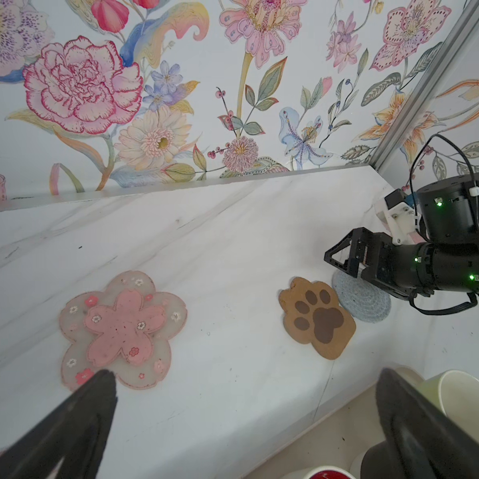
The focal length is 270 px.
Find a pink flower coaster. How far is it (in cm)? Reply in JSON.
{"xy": [118, 325], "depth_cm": 34.9}
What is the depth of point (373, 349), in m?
0.415
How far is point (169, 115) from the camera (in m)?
0.483
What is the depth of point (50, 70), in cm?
36.9
